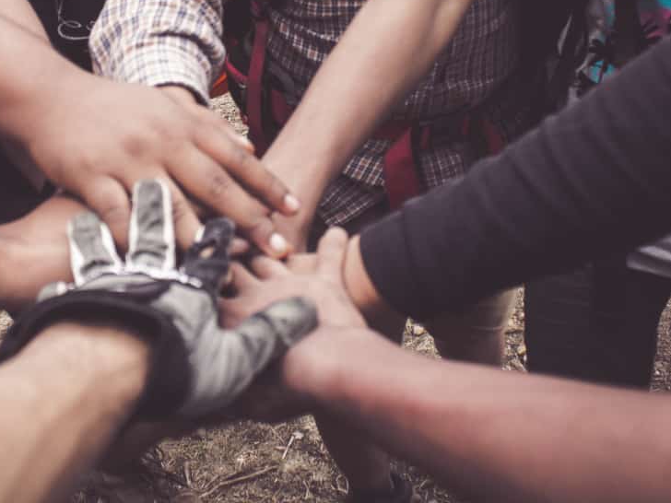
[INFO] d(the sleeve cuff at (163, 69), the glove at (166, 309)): 238 mm
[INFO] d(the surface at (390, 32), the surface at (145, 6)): 187 mm
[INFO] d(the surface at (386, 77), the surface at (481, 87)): 139 mm
